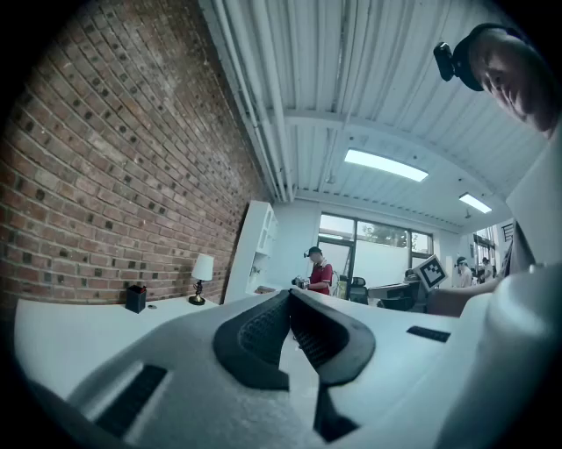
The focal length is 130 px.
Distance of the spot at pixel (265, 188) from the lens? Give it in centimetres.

Looks like 244.5 centimetres.

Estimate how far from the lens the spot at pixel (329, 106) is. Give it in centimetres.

118.8 centimetres from the camera.

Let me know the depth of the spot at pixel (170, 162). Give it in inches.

The camera is 24.8 inches from the spot at pixel (170, 162).

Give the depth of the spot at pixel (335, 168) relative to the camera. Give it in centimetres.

I'd say 218.8 centimetres.

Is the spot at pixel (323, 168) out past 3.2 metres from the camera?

No

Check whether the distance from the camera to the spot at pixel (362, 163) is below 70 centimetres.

No

